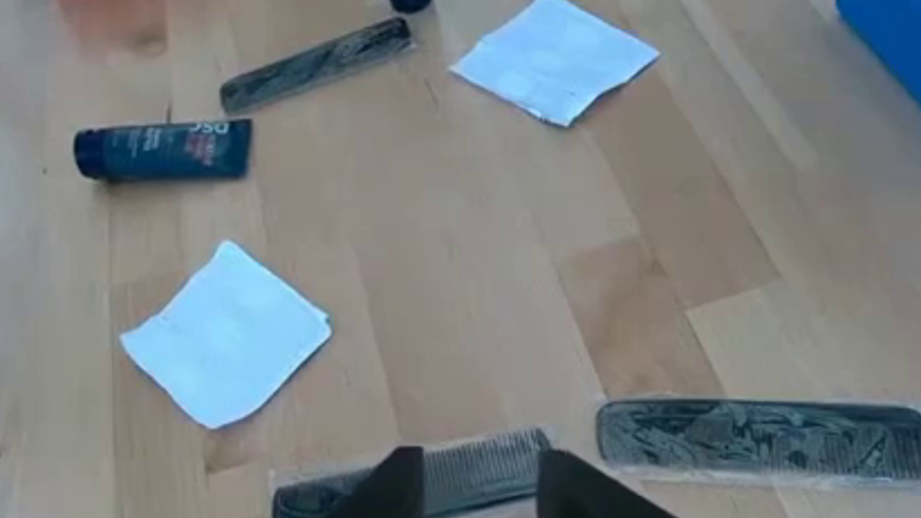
Prompt: Does the white square sachet at (236,330) measure less than 5 inches from side to side?
Response: Yep

Prompt: Guess how far the white square sachet at (236,330) is from the lens. Report lengths in inches. A rough figure will do.
Response: Around 15 inches

